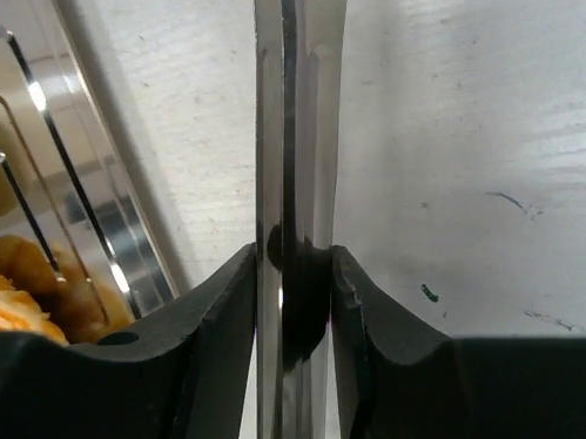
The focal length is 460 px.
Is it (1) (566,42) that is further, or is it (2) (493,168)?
(2) (493,168)

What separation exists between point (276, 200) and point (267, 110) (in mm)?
25

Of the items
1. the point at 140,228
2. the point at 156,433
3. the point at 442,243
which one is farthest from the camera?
the point at 140,228

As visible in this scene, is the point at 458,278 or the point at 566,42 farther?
the point at 458,278

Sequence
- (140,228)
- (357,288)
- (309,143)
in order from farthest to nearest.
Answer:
(140,228)
(309,143)
(357,288)

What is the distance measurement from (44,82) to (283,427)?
0.173 meters

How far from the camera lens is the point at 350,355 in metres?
0.092

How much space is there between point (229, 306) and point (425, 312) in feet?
0.305

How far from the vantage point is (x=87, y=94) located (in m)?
0.193

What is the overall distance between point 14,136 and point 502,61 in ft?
0.707

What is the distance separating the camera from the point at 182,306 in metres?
0.096

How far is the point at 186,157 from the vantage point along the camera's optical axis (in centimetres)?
18.8

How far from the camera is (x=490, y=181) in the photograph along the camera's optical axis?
14.2 centimetres

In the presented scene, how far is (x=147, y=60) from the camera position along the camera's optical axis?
176 mm

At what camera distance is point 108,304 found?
0.245 meters

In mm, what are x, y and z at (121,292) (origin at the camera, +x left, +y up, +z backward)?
(86, -37, -236)

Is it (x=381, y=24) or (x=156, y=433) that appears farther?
(x=381, y=24)

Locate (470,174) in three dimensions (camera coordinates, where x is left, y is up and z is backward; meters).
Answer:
(-0.056, 0.014, -0.143)

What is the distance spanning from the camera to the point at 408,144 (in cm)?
14.8

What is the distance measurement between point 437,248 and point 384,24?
76 millimetres

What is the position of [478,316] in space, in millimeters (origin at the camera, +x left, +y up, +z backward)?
(-66, -35, -162)

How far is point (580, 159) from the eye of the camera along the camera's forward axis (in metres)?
0.128
